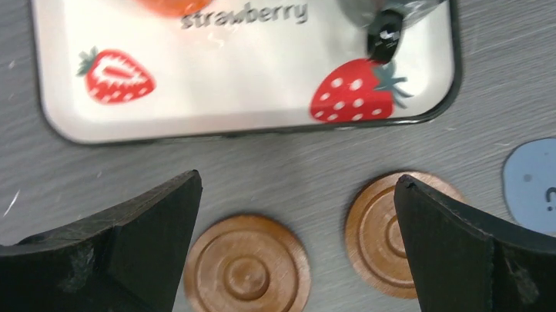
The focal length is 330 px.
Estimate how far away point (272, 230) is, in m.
0.282
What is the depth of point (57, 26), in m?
0.281
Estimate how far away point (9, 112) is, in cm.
29.1
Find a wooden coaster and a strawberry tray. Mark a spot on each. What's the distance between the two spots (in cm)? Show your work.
Wooden coaster: pixel (246, 270), depth ≈ 28.7 cm
Strawberry tray: pixel (252, 66), depth ≈ 28.7 cm
Gap across the image ≈ 17.6 cm
Depth gap = 28.7 − 28.7 = 0.0 cm
Distance = √(gap across the image² + depth gap²) = √(17.6² + 0.0²) = 17.6 cm
